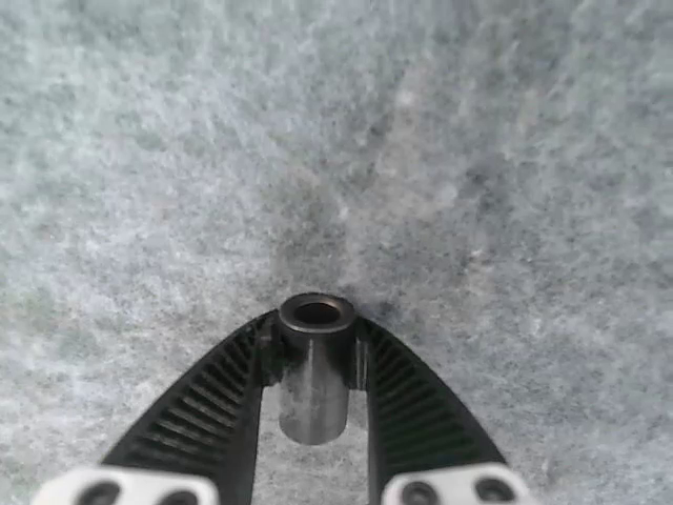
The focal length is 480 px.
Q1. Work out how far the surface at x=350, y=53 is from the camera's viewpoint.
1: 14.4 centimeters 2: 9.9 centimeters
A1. 2: 9.9 centimeters

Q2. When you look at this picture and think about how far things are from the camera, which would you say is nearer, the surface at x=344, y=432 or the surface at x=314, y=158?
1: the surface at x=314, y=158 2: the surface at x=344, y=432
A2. 1: the surface at x=314, y=158

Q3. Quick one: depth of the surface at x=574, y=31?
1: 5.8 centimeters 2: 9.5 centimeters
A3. 2: 9.5 centimeters

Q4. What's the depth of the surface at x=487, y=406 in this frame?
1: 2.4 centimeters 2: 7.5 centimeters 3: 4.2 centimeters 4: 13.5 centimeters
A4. 4: 13.5 centimeters

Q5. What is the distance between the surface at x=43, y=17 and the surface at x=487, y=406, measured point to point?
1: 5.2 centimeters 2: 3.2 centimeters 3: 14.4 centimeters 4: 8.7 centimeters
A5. 3: 14.4 centimeters

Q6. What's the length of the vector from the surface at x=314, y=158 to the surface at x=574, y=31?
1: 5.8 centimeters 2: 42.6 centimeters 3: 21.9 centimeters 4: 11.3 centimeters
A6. 1: 5.8 centimeters

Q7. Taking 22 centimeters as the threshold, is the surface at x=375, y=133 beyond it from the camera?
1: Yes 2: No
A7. 2: No

